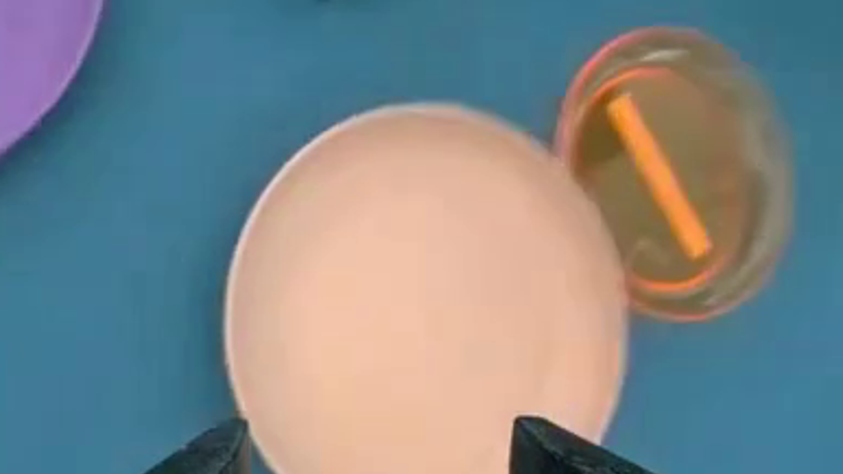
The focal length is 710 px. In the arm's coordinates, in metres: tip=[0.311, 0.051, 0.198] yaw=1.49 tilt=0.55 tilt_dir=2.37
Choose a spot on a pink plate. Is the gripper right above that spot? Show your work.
Pink plate: at (420, 337)
Where the gripper would land: (180, 396)
Offset right in the picture ≈ 0.111 m
Offset up in the picture ≈ 0.025 m
Picture right, in the arm's axes = (cos(yaw), sin(yaw)) = (cos(1.49), sin(1.49)) = (0.081, 0.997)
Picture up, in the arm's axes = (-sin(yaw), cos(yaw)) = (-0.997, 0.081)
Move = offset right × picture right + offset up × picture up = 0.111 × (0.081, 0.997) + 0.025 × (-0.997, 0.081) = (-0.016, 0.113) m
New position = tip + move = (0.311, 0.051) + (-0.016, 0.113) = (0.295, 0.164) m
Distance to move = √((-0.016)² + 0.113²) = 0.114 m
Lined up (within 0.02 m)? 0.114 ≥ 0.02, so no
